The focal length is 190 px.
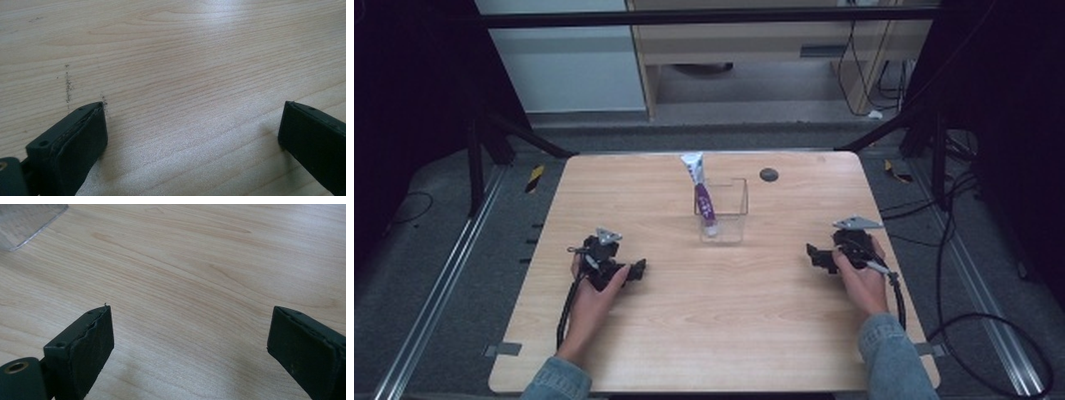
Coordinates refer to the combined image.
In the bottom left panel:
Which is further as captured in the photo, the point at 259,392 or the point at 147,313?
the point at 147,313

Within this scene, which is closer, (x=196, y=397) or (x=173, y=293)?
(x=196, y=397)

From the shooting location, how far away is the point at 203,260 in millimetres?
163

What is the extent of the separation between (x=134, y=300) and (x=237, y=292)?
8.0 cm

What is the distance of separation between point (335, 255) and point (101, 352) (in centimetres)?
20.8

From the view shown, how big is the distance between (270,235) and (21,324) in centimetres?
22.3

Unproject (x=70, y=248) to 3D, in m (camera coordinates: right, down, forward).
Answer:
(-0.094, -0.049, 0.172)

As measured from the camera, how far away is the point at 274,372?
112mm

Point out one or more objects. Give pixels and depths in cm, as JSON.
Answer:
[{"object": "box", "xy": [25, 219], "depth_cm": 16.7}]

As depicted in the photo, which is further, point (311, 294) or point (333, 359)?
point (311, 294)

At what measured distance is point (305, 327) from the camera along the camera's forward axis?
0.235 ft

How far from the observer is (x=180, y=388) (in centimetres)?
10.8

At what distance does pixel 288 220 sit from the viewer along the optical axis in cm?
19.4

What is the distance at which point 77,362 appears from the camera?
0.063m

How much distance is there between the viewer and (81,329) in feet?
0.228

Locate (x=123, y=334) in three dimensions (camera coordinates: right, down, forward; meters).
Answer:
(-0.034, 0.022, 0.126)

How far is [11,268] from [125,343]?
125 millimetres

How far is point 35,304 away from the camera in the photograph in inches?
5.49
